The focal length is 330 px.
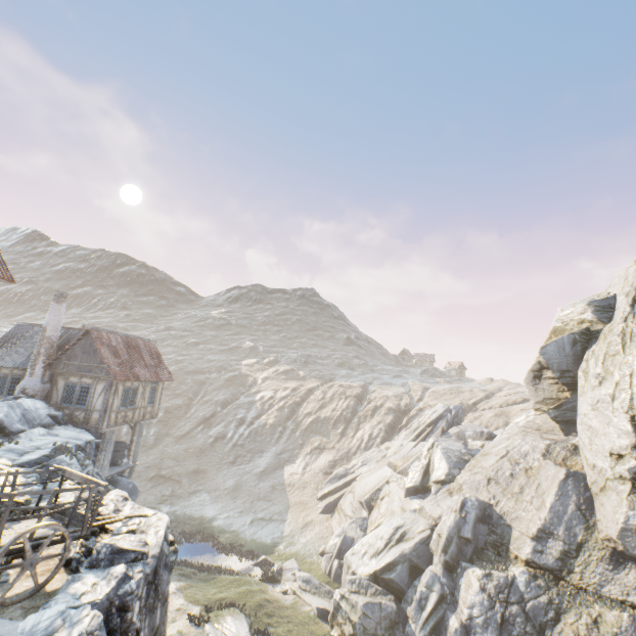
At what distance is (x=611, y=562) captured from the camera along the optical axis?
13854 mm

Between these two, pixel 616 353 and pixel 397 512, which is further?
pixel 397 512

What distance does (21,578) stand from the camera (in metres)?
6.21

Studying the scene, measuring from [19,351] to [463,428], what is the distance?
35060mm

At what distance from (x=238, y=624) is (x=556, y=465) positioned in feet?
60.6

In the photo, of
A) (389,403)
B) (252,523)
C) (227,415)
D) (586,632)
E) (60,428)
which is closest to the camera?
(586,632)

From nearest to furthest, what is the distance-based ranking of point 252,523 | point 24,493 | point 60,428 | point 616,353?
point 24,493
point 616,353
point 60,428
point 252,523

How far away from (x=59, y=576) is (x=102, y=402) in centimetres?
1598

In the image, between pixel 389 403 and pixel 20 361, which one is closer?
pixel 20 361

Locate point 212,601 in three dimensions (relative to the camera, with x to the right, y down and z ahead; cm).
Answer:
(-591, 1591, 1845)

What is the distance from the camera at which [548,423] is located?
22825 mm

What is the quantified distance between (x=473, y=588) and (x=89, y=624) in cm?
1770

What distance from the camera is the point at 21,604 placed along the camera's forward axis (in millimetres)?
5567

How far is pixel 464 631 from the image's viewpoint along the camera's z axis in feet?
49.1

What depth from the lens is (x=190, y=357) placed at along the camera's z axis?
70.2 meters

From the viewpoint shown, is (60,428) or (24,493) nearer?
(24,493)

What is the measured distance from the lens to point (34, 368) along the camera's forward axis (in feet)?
65.8

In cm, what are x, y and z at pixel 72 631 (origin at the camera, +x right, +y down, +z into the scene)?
(-367, 469, 494)

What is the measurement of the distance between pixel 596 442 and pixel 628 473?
315 cm

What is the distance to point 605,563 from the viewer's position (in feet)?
45.8

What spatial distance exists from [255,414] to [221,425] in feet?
18.2

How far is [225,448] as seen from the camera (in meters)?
42.5

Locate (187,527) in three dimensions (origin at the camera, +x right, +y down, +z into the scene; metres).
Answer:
(-11.45, 18.45, 28.97)
